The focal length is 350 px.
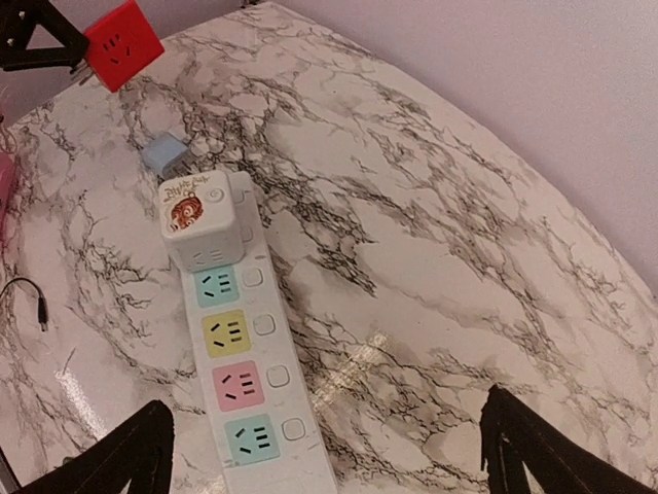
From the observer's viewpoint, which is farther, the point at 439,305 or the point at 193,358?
the point at 439,305

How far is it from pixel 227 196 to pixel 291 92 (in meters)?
0.267

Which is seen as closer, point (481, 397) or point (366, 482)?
point (366, 482)

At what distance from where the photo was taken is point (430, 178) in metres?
0.402

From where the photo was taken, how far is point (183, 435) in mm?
245

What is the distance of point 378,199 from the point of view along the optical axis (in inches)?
14.89

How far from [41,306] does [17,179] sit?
0.204 m

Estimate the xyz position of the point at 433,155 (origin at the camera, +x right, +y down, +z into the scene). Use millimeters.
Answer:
(141, -111, 421)

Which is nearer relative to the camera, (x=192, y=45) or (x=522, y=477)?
(x=522, y=477)

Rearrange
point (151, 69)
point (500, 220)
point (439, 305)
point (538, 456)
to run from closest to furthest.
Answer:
1. point (538, 456)
2. point (439, 305)
3. point (500, 220)
4. point (151, 69)

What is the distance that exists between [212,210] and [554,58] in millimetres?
436

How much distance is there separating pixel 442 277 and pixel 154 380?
0.935ft

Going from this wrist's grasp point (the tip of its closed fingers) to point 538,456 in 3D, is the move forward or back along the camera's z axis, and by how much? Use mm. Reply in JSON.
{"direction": "back", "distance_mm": 32}

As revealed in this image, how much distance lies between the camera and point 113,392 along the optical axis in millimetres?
252

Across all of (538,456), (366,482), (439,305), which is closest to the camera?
(538,456)

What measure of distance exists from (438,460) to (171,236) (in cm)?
28.0

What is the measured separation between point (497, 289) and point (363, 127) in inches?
9.95

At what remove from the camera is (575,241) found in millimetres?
386

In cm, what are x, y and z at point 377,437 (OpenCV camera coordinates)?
(4.7, 15.9, 26.1)

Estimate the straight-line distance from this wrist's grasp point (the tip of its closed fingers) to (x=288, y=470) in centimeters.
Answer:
16.6

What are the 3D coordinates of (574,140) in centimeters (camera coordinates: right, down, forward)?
(34.3, -14.1, 38.3)

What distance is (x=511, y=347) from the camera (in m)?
0.310

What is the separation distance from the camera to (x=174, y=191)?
25.0 centimetres

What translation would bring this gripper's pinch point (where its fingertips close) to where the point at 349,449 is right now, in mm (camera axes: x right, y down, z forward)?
(22, 114, 161)

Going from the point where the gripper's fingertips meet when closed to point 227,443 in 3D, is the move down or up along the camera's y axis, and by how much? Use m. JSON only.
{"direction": "down", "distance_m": 0.090}

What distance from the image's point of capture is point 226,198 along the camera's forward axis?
0.251 meters

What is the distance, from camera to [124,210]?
0.339 m
